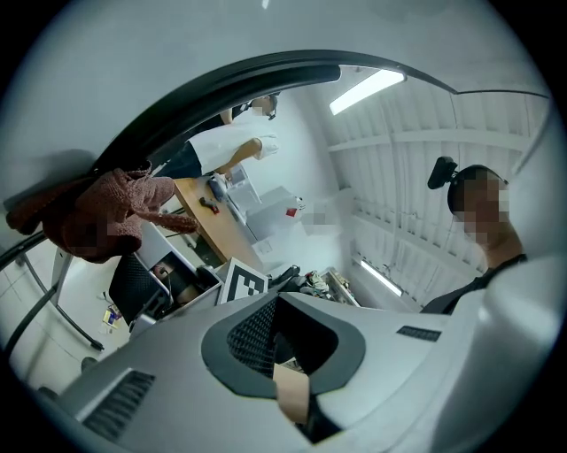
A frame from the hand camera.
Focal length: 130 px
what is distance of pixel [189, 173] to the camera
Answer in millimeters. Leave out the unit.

622

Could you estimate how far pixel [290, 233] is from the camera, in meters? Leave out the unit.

2.622

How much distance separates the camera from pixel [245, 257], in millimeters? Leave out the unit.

923

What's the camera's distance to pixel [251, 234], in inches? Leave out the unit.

80.1

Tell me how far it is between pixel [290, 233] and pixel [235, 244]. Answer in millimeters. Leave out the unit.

1842

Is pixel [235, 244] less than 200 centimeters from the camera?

yes

